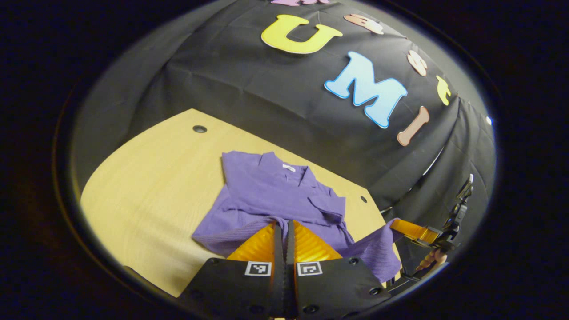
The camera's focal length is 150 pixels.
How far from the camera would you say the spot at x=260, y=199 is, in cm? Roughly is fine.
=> 33 cm.
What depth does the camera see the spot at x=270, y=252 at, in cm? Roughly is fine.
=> About 8 cm from the camera.
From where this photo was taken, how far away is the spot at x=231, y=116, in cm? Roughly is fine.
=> Close to 64 cm.
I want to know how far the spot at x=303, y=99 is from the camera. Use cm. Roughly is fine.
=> 59 cm or so.
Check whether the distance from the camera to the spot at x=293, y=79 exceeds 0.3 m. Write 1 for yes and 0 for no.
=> 1
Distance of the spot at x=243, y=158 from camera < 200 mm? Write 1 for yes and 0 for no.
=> 0
